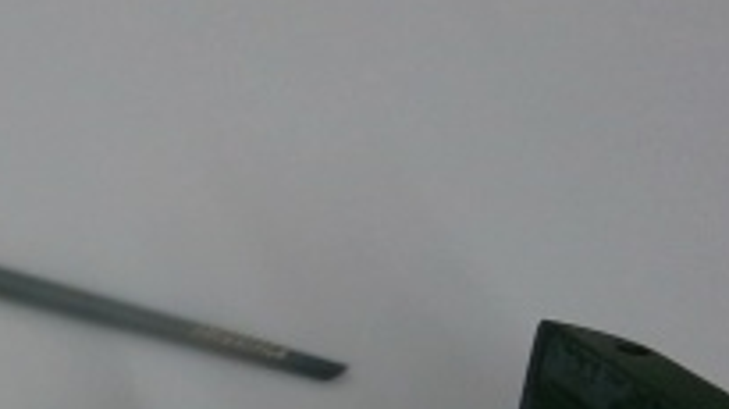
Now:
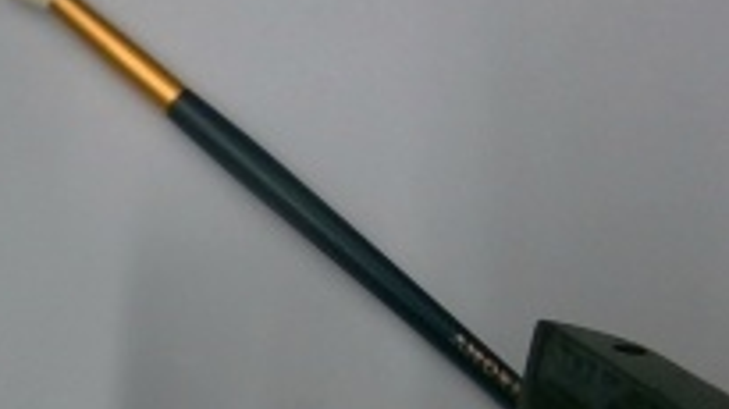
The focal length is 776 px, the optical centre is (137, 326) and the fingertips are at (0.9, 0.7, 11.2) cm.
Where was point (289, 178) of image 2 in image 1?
[51, 286]
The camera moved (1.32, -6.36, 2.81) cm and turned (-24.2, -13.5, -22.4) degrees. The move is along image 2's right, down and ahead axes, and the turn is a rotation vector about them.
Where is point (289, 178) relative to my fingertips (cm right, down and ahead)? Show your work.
Same point in image 1: (51, 286)
Lens distortion: small
Without the rotation = (51, 286) rotated by (24.2, 13.5, 22.4) degrees = (329, -62)
Disparity in y = -62 - 178 = -240 px
Pixels from centre = -62 - 326 = -388 px
Depth = (focal length · move down - pixels from centre · move ahead) / disparity = (776 · (-6.36) - (-388) · 2.81) / (-240) = (-4935.36 - (-1090.28)) / (-240) = -3845.08 / (-240) = 16.0 cm
Right of the camera = (x - centre x) · depth / focal length = (289 - 137) · 16.0 / 776 = 3.1 cm
Down from the camera = (y - centre y) · depth / focal length = (178 - 326) · 16.0 / 776 = -3.1 cm
From the fingertips = (right, down, depth) - fingertips = (3.1, -3.1, 16.0) - (0.9, 0.7, 11.2) = (2.2, -3.8, 4.8) cm
If I closed now, would that point be between the fingertips? no
